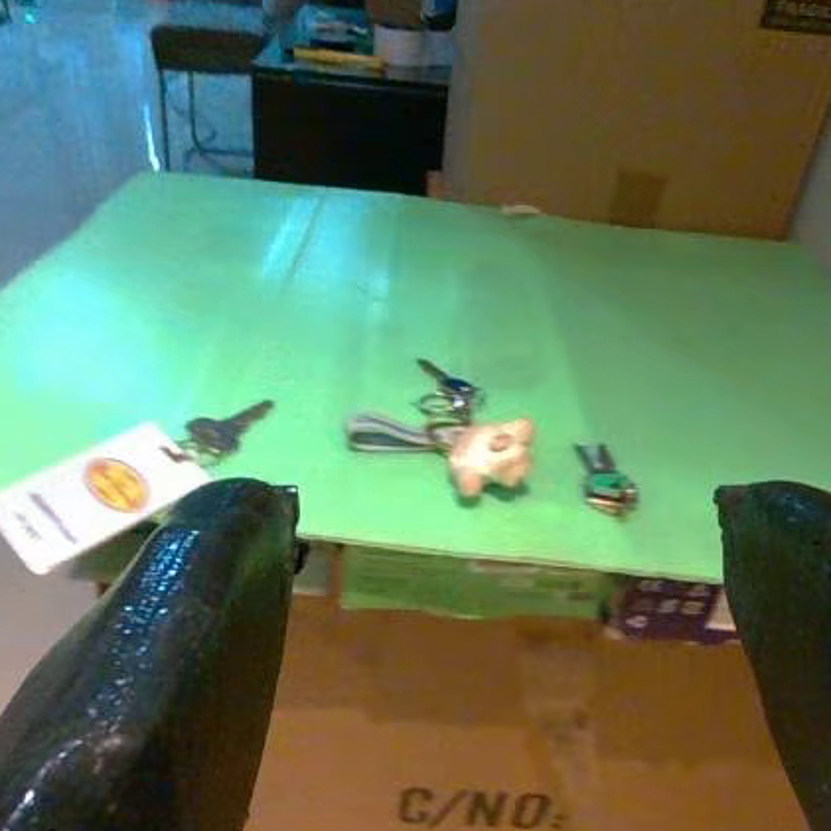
Q1. Work out how far the green board at 147,330 is from the camera's viewpoint.
A1. about 19.0 in

Q2. What is the Euclidean distance between the white tag at 81,502 and the cardboard box at 528,760?
A2. about 13.7 in

Q3. please estimate depth for the cardboard box at 528,760
A3. about 21.3 in

